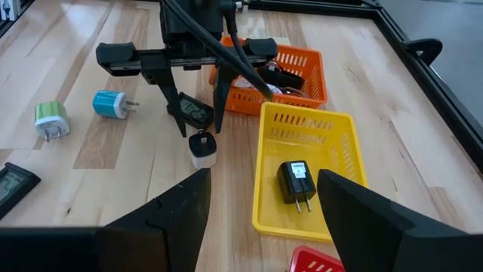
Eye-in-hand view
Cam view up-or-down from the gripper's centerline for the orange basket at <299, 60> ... Up.
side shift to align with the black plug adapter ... 47 mm to the right.
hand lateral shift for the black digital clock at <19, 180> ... 242 mm to the left.
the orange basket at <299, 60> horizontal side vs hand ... Right.
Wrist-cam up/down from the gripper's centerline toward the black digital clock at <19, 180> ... Down.
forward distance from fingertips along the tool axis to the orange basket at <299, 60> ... 306 mm.
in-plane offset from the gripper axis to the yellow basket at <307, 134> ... 76 mm to the right; 56 mm down.
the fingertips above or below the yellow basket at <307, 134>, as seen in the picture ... Below.
